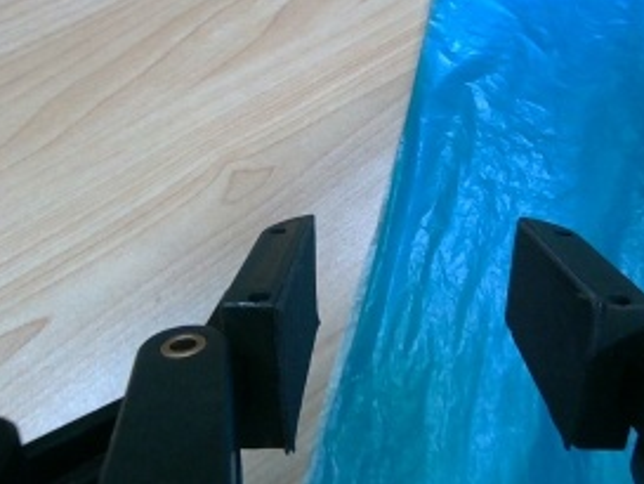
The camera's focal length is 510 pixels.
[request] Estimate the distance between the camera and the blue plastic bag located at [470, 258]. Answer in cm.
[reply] 16.8
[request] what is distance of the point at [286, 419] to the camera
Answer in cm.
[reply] 8.1
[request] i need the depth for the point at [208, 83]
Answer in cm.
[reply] 20.2
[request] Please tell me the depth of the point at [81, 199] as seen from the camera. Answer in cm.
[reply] 17.8
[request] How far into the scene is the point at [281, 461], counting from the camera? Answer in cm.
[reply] 14.1
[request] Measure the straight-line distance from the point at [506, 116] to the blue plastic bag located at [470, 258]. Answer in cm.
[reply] 6.5
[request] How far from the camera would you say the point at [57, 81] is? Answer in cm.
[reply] 20.1
